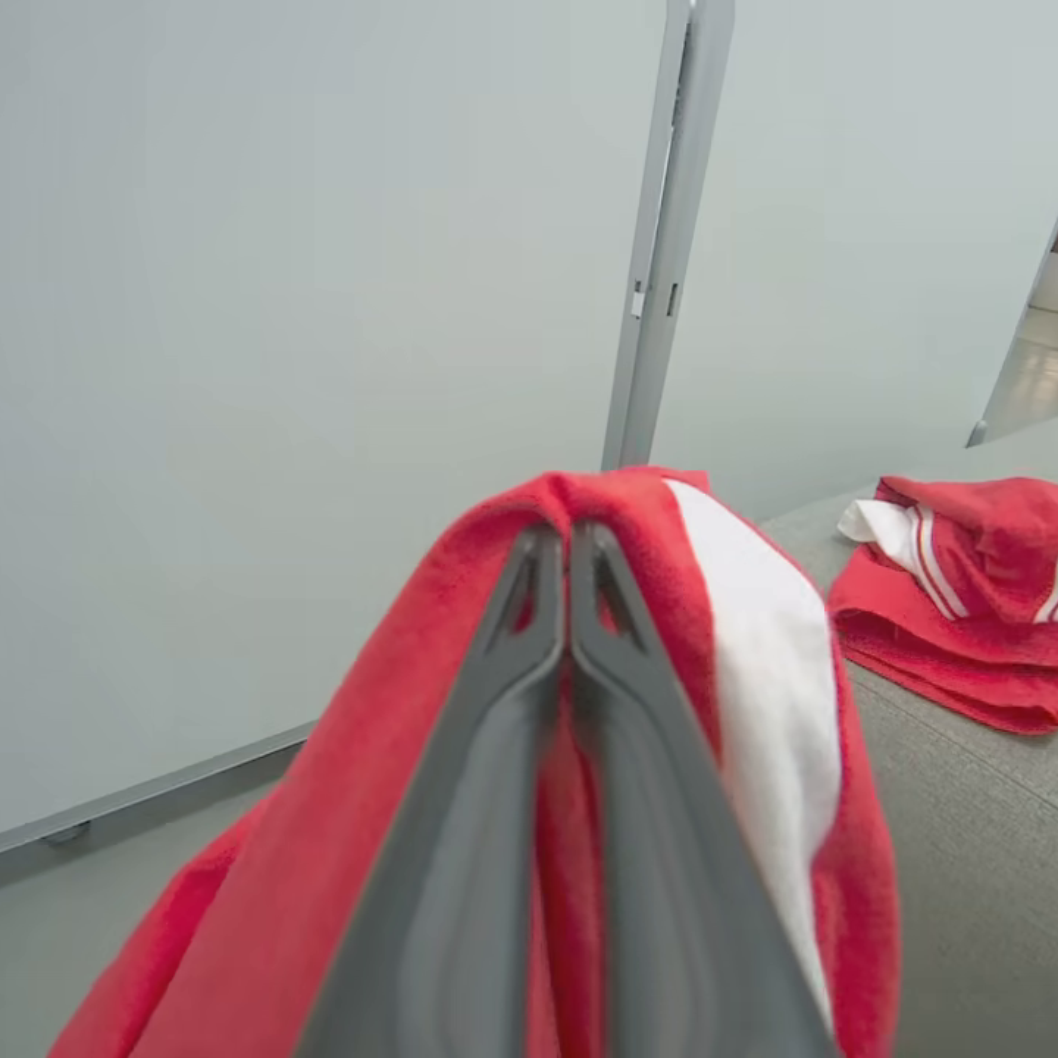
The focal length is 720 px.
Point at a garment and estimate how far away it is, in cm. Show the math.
Position in the image: (989, 567)
Edges: (931, 698), (1036, 479)
Apparent span = sqrt((1036 - 931)**2 + (698 - 479)**2) = 243 px
True span ~ 15.4 cm
Distance = focal length * true span / apparent span = 720 * 15.4 / 243 = 45.6 cm
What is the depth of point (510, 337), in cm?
65.5
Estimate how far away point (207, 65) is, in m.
0.425
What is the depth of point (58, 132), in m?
0.395
